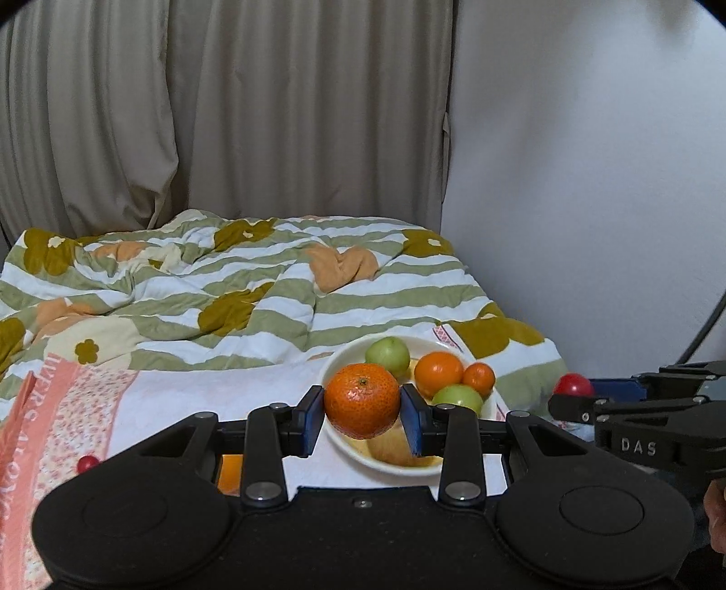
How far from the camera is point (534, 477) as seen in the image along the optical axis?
0.203 ft

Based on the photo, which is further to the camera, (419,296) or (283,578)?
(419,296)

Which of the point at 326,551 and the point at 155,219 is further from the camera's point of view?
the point at 155,219

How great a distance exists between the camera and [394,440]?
0.288 meters

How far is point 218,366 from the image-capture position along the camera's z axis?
608mm

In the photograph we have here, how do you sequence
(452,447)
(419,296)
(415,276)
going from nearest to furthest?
(452,447), (419,296), (415,276)

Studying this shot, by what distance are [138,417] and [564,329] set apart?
97.3 cm

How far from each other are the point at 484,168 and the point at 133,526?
1.264 meters

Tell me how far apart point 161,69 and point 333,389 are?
52.09 inches

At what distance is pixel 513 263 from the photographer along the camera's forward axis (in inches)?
39.97

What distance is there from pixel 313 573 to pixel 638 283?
82.2cm

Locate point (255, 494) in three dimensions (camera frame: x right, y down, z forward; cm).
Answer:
(-2.2, 3.6, 6.0)

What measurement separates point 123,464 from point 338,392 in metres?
0.093

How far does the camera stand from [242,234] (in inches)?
44.84

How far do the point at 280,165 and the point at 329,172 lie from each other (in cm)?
21.0

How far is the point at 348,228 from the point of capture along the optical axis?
48.99 inches

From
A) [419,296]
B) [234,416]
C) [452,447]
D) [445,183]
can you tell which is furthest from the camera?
[445,183]

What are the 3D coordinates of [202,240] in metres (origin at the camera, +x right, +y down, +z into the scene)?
(-0.550, -0.261, 1.048)

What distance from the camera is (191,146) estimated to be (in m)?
1.097

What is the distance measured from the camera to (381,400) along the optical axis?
138 millimetres

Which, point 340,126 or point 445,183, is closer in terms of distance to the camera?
point 340,126

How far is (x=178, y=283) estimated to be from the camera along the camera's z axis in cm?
82.7

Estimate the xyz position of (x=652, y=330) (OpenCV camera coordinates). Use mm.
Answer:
(632, 30, 540)
